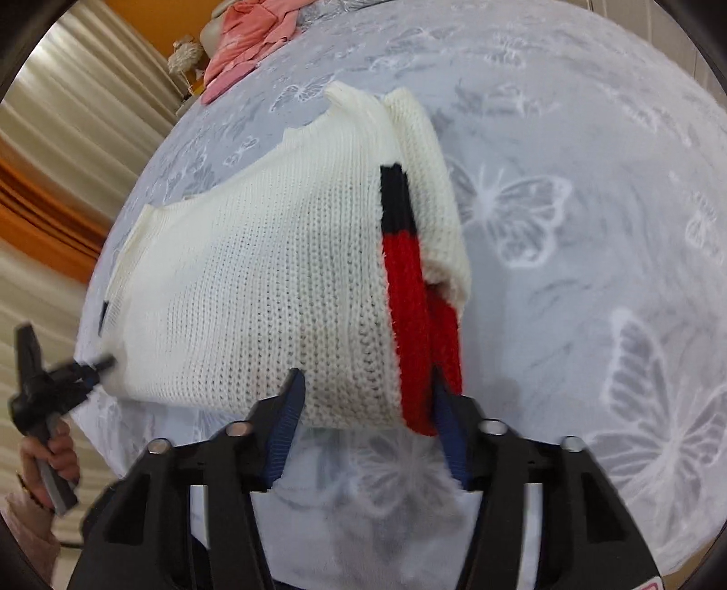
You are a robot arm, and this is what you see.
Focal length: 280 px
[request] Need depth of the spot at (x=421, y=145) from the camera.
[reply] Approximately 6.1 in
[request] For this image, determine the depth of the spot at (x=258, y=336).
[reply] Approximately 5.7 in
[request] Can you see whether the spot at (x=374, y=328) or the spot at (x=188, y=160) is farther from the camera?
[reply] The spot at (x=188, y=160)
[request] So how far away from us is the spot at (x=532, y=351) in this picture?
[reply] Approximately 4.5 in
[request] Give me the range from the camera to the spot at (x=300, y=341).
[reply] Approximately 5.3 in
